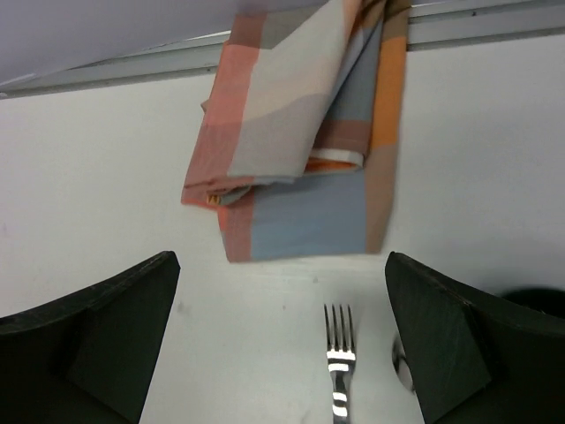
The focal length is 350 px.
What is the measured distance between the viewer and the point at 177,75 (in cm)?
41.3

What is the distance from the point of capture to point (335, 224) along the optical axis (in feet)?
1.01

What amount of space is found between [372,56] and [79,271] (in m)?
0.40

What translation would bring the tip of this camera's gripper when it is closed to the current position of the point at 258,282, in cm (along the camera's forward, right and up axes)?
(18.5, -2.0, -4.8)

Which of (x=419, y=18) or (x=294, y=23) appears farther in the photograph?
(x=294, y=23)

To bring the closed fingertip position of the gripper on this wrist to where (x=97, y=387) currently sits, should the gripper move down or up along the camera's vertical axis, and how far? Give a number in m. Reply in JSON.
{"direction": "down", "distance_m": 0.024}

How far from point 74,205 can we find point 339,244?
1.093 ft

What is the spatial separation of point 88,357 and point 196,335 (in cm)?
27.7

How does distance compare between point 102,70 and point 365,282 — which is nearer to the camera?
point 365,282

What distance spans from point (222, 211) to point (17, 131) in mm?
370

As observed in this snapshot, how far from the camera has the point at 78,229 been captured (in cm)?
42.0

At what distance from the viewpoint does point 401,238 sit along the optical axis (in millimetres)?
299

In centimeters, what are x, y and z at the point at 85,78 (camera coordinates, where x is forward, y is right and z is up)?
(46.7, -26.3, 18.0)

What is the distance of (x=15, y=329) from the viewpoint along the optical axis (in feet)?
0.22

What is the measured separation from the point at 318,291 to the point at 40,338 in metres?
0.26

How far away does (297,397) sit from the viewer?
0.995 ft

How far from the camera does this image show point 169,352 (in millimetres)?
350

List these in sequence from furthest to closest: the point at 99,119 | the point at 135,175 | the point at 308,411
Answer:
the point at 99,119, the point at 135,175, the point at 308,411

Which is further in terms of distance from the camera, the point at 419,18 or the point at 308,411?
the point at 419,18

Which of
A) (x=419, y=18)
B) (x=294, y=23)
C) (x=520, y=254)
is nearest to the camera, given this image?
(x=520, y=254)

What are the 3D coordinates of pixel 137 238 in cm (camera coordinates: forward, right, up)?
(38.9, -15.9, -3.1)

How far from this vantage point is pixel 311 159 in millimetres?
323

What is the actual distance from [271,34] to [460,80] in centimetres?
19.5

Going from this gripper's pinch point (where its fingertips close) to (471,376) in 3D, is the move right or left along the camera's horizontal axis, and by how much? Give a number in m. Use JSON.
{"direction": "right", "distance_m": 0.045}

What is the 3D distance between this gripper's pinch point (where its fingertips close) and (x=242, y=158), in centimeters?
17.1

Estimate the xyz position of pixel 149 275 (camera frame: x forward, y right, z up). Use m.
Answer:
(0.119, -0.045, -0.022)

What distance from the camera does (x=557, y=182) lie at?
269 millimetres
